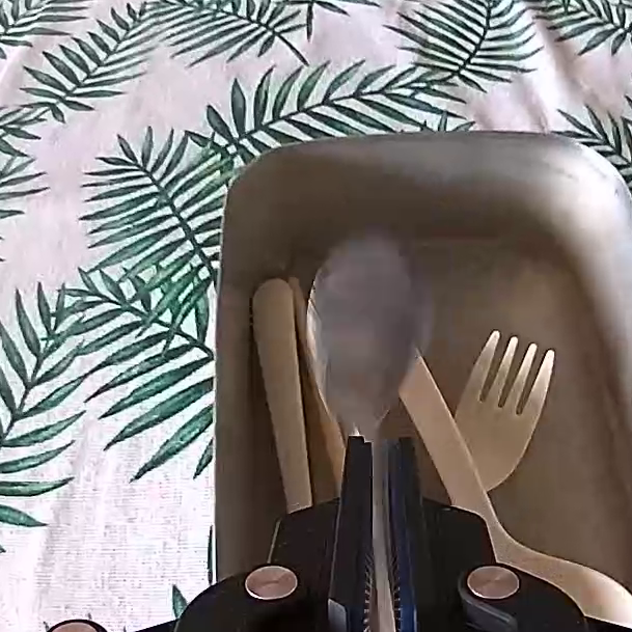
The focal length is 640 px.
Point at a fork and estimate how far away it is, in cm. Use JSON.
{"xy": [499, 405], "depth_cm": 19.1}
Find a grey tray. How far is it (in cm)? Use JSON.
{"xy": [523, 231], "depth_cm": 22.6}
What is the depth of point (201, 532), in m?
0.18
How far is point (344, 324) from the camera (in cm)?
14.9
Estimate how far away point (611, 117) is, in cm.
28.4
